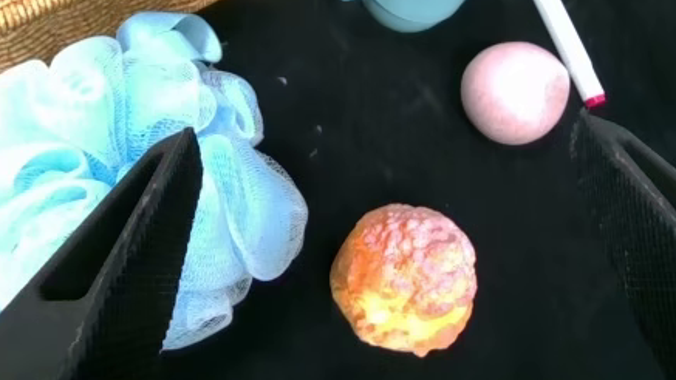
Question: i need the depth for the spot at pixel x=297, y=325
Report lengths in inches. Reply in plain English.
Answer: The z-distance from the camera to the spot at pixel x=297, y=325 is 10.6 in.

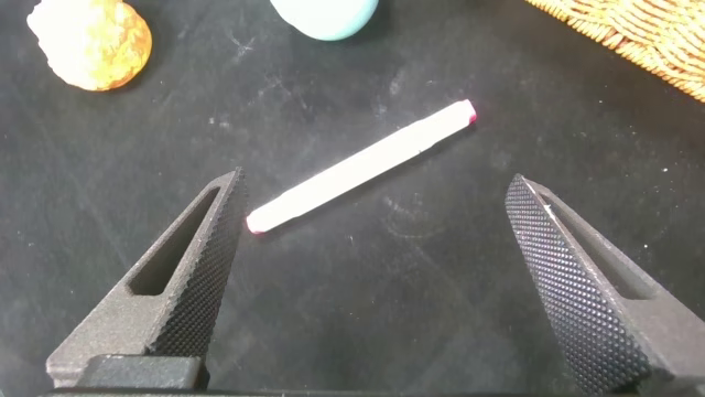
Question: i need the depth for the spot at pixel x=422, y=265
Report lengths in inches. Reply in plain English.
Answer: The z-distance from the camera to the spot at pixel x=422, y=265 is 8.3 in.

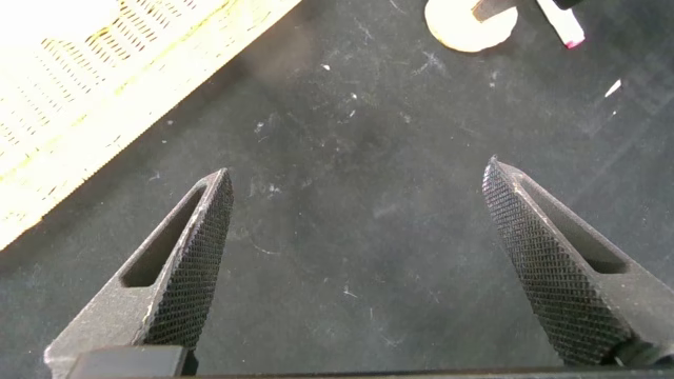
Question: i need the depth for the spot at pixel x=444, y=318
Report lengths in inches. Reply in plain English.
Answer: The z-distance from the camera to the spot at pixel x=444, y=318 is 10.6 in.

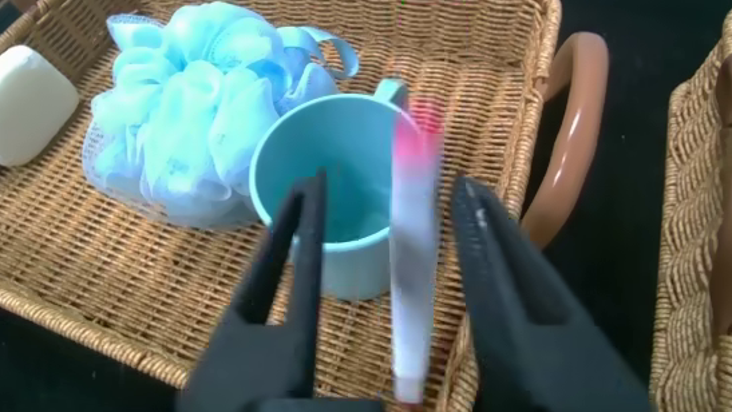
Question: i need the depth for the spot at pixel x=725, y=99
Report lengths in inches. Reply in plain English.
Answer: The z-distance from the camera to the spot at pixel x=725, y=99 is 7.3 in.

